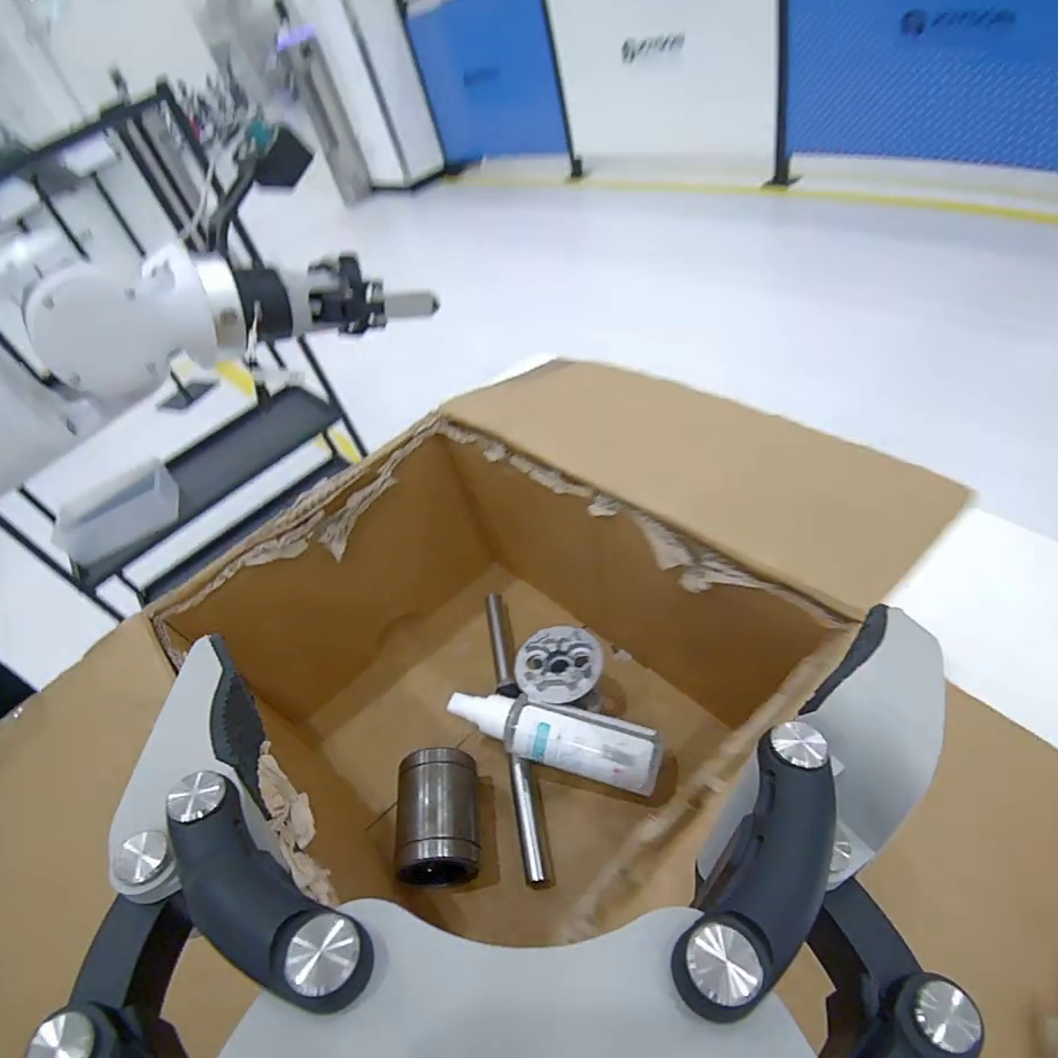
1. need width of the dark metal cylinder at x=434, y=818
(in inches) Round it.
2 in
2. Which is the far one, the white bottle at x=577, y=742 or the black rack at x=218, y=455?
The black rack
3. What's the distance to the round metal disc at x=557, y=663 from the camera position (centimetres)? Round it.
37 cm
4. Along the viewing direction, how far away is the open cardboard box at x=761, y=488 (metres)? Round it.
0.27 m
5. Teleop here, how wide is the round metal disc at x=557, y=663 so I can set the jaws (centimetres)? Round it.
6 cm
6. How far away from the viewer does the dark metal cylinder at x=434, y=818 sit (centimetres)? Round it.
32 cm
